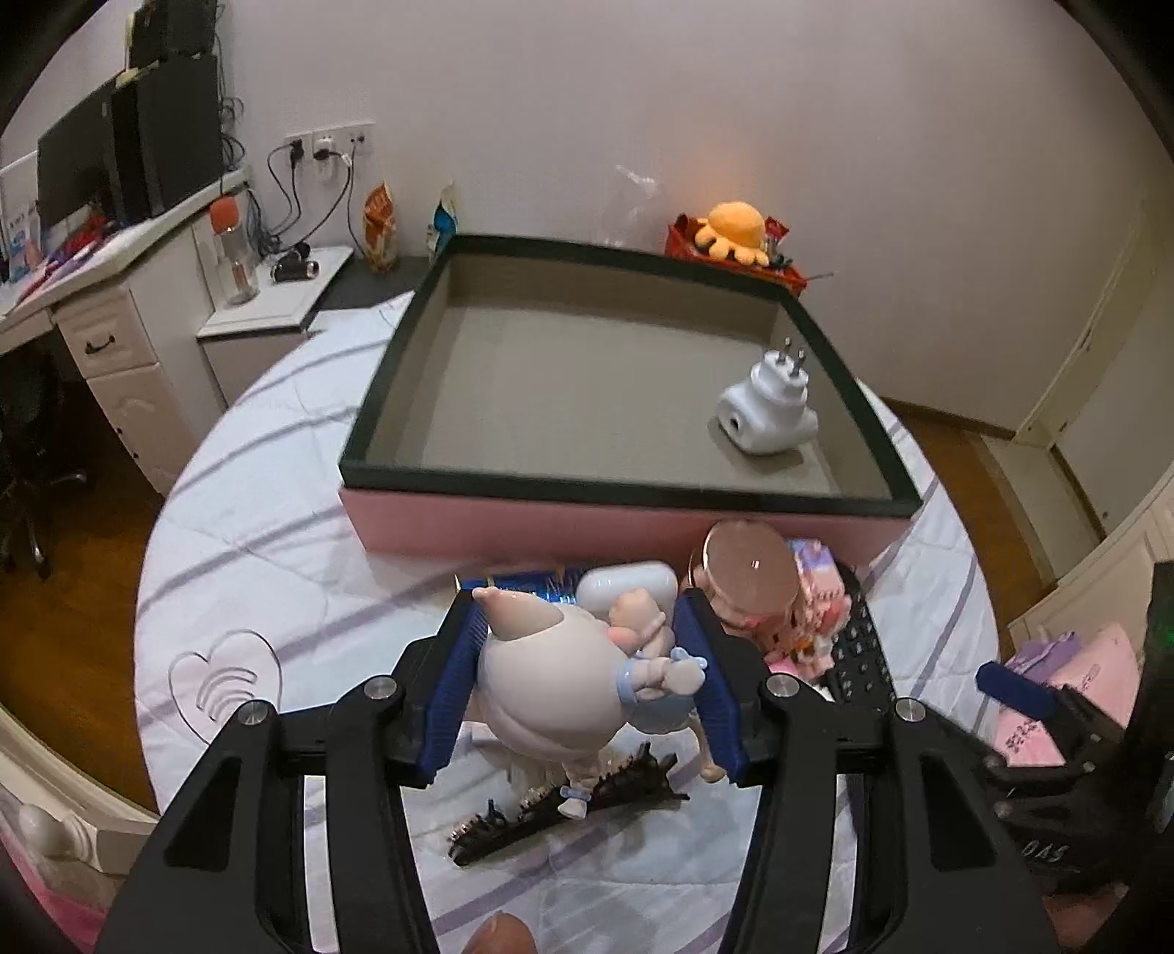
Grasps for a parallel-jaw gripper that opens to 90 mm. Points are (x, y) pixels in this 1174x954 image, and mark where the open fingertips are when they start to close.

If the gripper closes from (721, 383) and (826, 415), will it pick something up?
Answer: Yes

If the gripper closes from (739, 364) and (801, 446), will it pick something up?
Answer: Yes

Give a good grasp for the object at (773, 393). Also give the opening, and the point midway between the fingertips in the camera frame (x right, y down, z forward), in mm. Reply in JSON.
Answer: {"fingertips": [[745, 361], [814, 451]], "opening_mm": 81, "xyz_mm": [127, -50, 260]}

